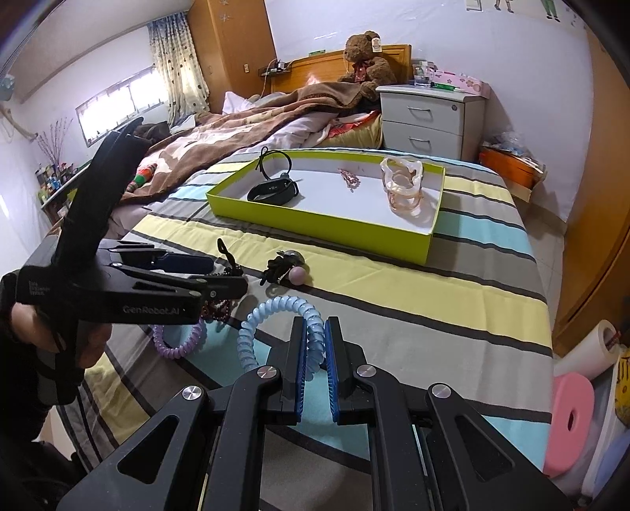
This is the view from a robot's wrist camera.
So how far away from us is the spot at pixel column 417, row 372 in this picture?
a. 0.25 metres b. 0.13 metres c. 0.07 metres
b
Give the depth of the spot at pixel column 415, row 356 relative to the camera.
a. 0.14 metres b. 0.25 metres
a
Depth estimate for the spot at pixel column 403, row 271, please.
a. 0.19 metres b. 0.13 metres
a
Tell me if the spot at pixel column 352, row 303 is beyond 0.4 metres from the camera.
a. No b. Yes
a
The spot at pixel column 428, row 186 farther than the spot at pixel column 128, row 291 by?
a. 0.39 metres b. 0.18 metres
b
